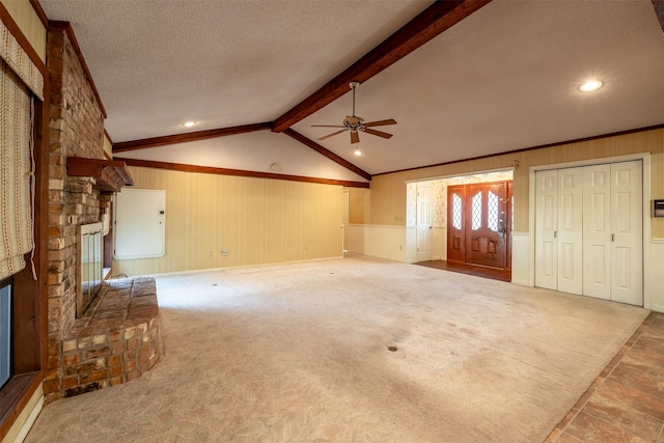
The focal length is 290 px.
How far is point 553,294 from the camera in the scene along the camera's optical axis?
15.3 ft

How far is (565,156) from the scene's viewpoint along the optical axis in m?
4.75

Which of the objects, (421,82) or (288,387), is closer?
(288,387)

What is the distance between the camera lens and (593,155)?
4453 millimetres

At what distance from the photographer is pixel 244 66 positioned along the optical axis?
3.15 m

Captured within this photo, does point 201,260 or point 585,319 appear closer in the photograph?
point 585,319

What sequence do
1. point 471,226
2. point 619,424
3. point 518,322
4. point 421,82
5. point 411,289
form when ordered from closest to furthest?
point 619,424 < point 518,322 < point 421,82 < point 411,289 < point 471,226

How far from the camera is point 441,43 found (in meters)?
3.11

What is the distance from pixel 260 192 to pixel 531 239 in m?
5.58

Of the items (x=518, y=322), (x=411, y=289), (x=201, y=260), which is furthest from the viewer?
(x=201, y=260)

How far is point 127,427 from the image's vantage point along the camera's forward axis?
166cm

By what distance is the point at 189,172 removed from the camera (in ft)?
19.7

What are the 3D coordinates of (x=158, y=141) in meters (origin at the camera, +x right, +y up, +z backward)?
(-3.30, 1.52, -5.53)

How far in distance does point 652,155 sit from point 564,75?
199 centimetres

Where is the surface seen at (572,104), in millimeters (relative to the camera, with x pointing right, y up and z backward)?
(3137, 1531, -3805)

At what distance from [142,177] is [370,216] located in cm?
581

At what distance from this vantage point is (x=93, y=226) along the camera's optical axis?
2.73 metres

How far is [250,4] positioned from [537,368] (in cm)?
355

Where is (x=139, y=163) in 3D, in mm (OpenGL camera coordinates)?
(-3649, 1102, -5523)

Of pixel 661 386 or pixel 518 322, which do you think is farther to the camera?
pixel 518 322

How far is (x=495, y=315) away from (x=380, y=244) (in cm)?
494

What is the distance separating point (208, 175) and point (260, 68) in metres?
3.52

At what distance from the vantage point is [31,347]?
1.77 m
